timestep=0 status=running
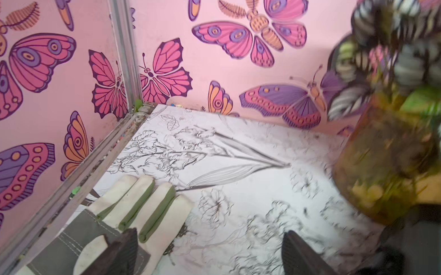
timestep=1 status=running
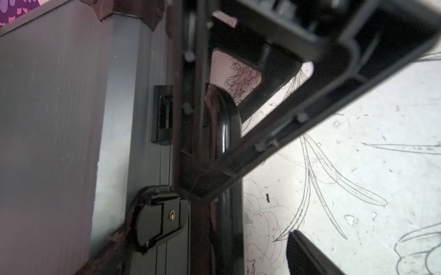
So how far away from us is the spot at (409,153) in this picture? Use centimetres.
approximately 13.6 centimetres

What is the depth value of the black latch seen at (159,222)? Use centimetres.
approximately 10.5 centimetres

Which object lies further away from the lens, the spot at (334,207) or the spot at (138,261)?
the spot at (334,207)

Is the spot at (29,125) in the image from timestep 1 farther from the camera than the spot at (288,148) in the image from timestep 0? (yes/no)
no

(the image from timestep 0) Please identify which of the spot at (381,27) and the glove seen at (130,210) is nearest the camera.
the spot at (381,27)

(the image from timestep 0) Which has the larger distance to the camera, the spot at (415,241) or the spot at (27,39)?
the spot at (27,39)

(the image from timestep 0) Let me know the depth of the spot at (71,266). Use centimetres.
approximately 22.4 centimetres

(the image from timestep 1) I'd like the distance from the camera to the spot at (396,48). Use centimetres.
approximately 4.5 centimetres

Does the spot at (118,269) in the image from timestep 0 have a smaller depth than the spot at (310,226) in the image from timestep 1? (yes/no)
yes

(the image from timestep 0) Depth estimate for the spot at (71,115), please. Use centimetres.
approximately 34.3 centimetres

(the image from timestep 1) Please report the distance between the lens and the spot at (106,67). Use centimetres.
approximately 10.6 centimetres

